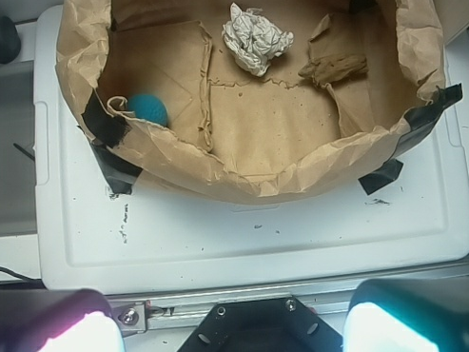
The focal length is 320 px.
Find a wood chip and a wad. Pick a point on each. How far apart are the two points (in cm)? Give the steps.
Wood chip: at (335, 67), depth ≈ 27.7 cm
Wad: at (254, 38), depth ≈ 27.4 cm
Difference in the image plane ≈ 7.7 cm
Depth difference = 27.7 - 27.4 = 0.3 cm
Distance = √(difference in the image plane² + depth difference²) = √(7.7² + 0.3²) = 7.7 cm
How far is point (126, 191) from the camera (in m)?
0.293
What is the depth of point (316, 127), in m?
0.296
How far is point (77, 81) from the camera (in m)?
0.177
